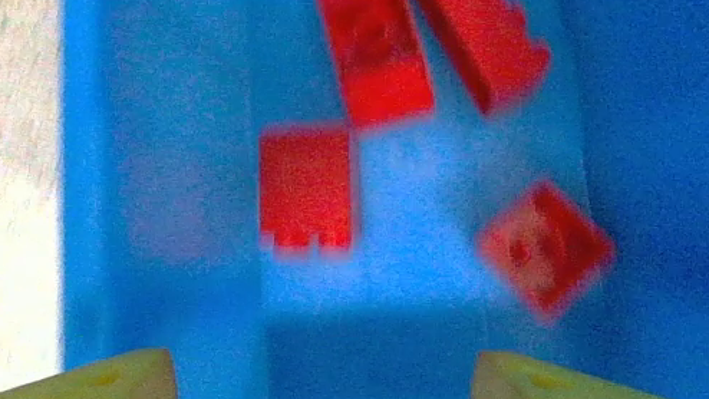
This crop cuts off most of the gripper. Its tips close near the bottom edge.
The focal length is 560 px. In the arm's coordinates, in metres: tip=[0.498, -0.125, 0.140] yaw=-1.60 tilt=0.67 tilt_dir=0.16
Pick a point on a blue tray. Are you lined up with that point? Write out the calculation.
Blue tray: pixel (323, 366)
Going straight down, the gripper lands at: (370, 325)
Offset right in the image ≈ -0.019 m
Offset up in the image ≈ -0.016 m
Image right, in the arm's axes = (cos(yaw), sin(yaw)) = (cos(-1.60), sin(-1.60)) = (-0.029, -1.000)
Image up, in the arm's axes = (-sin(yaw), cos(yaw)) = (1.000, -0.029)
Move = offset right × image right + offset up × image up = -0.019 × (-0.029, -1.000) + (-0.016) × (1.000, -0.029) = (-0.015, 0.019) m
Target = tip + move = (0.498, -0.125) + (-0.015, 0.019) = (0.483, -0.106) m
Distance to move = √((-0.015)² + 0.019²) = 0.024 m
Lined up (within 0.02 m)? 0.024 ≥ 0.02, so no
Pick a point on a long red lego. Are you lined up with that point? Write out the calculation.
Long red lego: pixel (480, 29)
Going straight down, the gripper lands at: (370, 325)
Offset right in the image ≈ 0.040 m
Offset up in the image ≈ 0.100 m
Image right, in the arm's axes = (cos(yaw), sin(yaw)) = (cos(-1.60), sin(-1.60)) = (-0.029, -1.000)
Image up, in the arm's axes = (-sin(yaw), cos(yaw)) = (1.000, -0.029)
Move = offset right × image right + offset up × image up = 0.040 × (-0.029, -1.000) + 0.100 × (1.000, -0.029) = (0.099, -0.043) m
Target = tip + move = (0.498, -0.125) + (0.099, -0.043) = (0.597, -0.168) m
Distance to move = √(0.099² + (-0.043)²) = 0.108 m
Lined up (within 0.02 m)? 0.108 ≥ 0.02, so no
